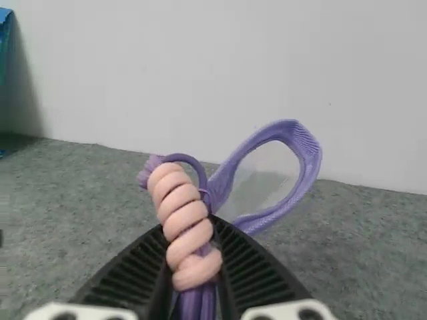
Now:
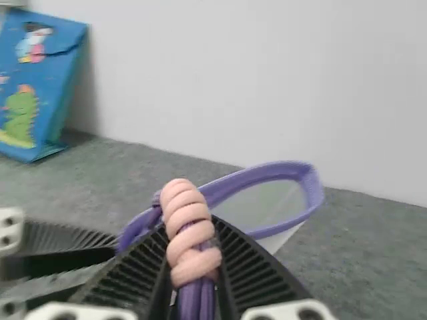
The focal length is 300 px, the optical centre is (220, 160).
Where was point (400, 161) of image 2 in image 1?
[374, 144]
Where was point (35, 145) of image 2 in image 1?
out of view
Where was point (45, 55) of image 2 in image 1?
out of view
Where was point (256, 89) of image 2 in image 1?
[220, 75]
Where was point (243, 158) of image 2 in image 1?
[211, 152]
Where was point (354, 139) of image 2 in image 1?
[327, 125]
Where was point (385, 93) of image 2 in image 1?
[357, 73]
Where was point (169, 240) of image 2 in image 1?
on the gripper
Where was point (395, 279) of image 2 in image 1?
[382, 272]
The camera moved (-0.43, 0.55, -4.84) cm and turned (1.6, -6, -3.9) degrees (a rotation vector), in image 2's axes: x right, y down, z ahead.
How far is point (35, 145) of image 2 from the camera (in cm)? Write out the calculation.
In image 1: out of view, so can't triangulate
Depth ≈ 54.5 cm
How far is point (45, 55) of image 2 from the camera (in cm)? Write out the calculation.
In image 1: out of view, so can't triangulate
Depth ≈ 55.9 cm
